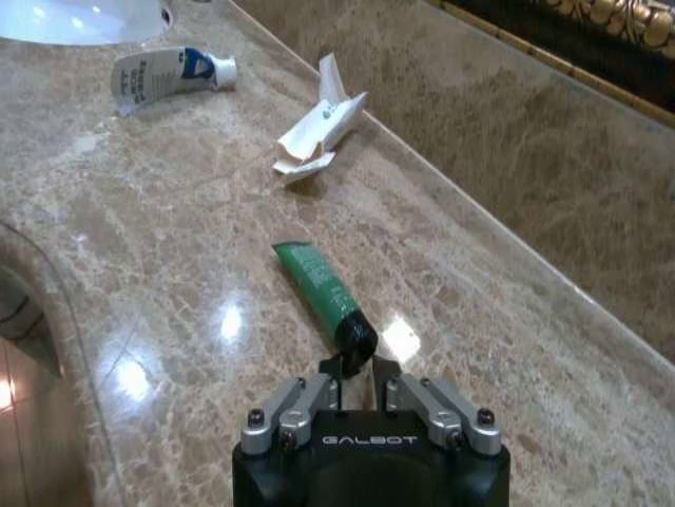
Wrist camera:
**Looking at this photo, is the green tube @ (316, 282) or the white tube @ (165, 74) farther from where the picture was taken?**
The white tube is farther.

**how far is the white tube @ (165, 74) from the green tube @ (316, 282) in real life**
Around 0.287m, point to point.

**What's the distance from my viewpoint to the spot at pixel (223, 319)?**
Roughly 0.232m.

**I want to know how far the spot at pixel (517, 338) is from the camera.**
Its depth is about 0.277m.

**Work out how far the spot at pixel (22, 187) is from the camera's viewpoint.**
Somewhere near 0.267m.

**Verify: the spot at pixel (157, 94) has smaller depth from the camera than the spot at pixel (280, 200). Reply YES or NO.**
NO

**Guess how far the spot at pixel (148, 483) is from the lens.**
0.167m.

